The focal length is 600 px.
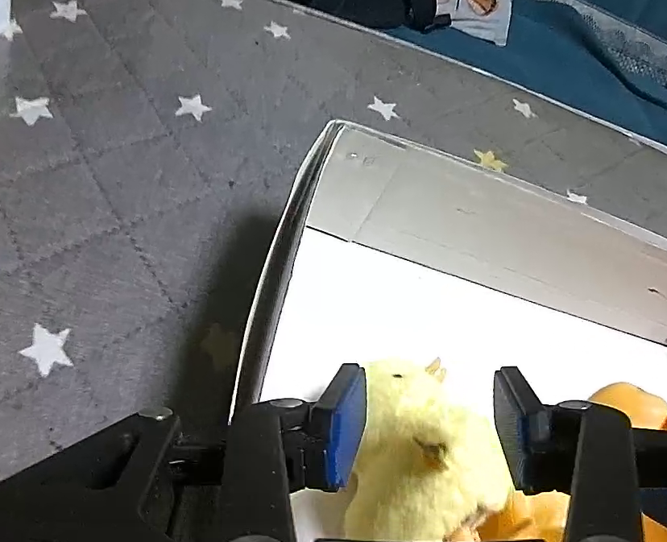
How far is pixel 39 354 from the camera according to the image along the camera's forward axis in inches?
8.80

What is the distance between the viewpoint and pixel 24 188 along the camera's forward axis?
272 mm

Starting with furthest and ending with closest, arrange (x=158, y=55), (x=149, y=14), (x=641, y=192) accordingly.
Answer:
(x=641, y=192)
(x=149, y=14)
(x=158, y=55)

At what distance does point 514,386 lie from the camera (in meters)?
0.135

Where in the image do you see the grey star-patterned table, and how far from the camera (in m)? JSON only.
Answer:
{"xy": [23, 191], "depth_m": 0.271}

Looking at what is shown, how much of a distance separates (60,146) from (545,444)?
0.285m

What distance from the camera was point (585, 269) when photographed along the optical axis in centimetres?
30.1

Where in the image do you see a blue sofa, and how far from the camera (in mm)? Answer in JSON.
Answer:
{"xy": [586, 30], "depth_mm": 1583}

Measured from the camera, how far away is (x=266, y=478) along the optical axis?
0.082 meters

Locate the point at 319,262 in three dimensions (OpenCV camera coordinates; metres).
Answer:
(-0.007, -0.004, 0.293)

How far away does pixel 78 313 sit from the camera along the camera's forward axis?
9.51 inches

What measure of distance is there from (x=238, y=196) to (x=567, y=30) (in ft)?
5.336

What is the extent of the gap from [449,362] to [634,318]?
13.0 cm

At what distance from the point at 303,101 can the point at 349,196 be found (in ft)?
0.442

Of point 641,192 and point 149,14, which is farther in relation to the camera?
point 641,192

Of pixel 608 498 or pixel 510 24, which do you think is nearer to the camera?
pixel 608 498

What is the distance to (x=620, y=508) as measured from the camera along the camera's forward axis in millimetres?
68

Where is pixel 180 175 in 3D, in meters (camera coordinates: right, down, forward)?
(-0.083, -0.050, 0.312)

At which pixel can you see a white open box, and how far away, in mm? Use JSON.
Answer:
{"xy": [507, 233], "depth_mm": 291}

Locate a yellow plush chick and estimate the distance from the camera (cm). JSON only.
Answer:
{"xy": [418, 442], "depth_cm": 18.5}

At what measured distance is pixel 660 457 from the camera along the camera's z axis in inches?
3.53

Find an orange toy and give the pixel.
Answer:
[628, 405]
